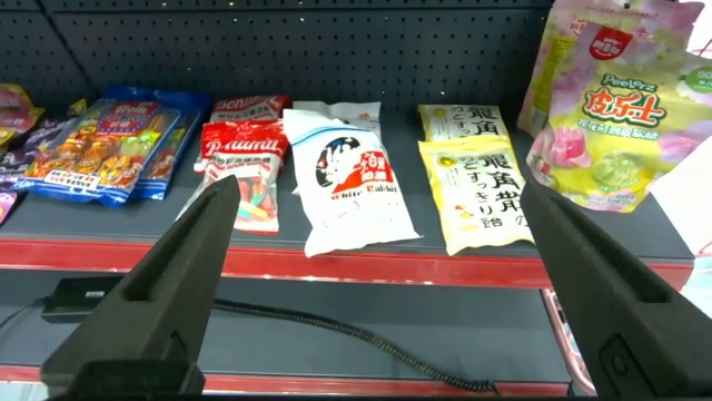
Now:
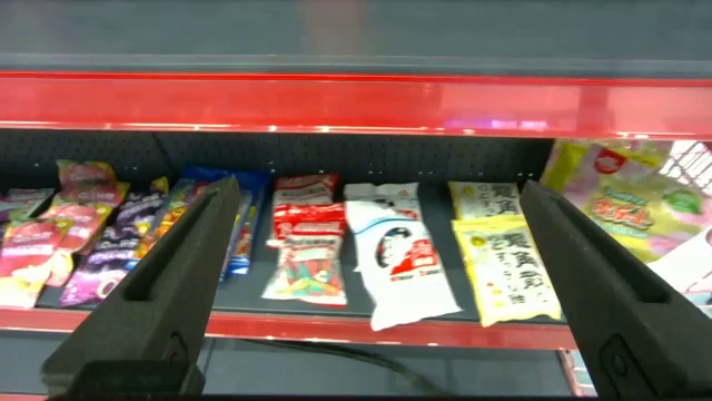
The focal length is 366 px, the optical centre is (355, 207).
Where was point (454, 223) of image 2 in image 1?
[420, 144]
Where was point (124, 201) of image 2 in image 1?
[35, 126]
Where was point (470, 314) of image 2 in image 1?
[432, 242]
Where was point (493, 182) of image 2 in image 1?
[471, 104]
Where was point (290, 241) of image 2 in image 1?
[217, 159]
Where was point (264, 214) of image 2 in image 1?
[195, 138]
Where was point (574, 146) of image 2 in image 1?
[566, 40]
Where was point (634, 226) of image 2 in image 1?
[640, 123]
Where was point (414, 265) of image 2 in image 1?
[362, 180]
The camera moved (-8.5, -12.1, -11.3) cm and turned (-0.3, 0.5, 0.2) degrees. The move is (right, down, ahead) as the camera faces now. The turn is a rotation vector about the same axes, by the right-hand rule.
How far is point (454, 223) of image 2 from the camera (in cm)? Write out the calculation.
Match in image 1: (420, 144)
Lens distortion: small
Corrected for the turn = (420, 144) rotated by (0.3, -0.5, -0.2) degrees = (417, 142)
Parallax in y = 142 - 223 = -81 px
Pixels from centre = 142 - 207 = -65 px
Depth = (focal length * move down - pixels from centre * move ahead) / parallax = (366 * (-12.1) - (-65) * (-11.3)) / (-81) = (-4428.6 - 734.5) / (-81) = -5163.1 / (-81) = 63.7 cm
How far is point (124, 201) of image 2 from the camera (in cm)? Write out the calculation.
Match in image 1: (35, 126)
Lens distortion: small
Corrected for the turn = (35, 126) rotated by (0.3, -0.5, -0.2) degrees = (29, 124)
Parallax in x = 29 - 124 = -95 px
Pixels from centre = 29 - 355 = -326 px
Depth = (focal length * move right - pixels from centre * move ahead) / parallax = (366 * (-8.5) - (-326) * (-11.3)) / (-95) = (-3111 - 3683.8) / (-95) = -6794.8 / (-95) = 71.5 cm
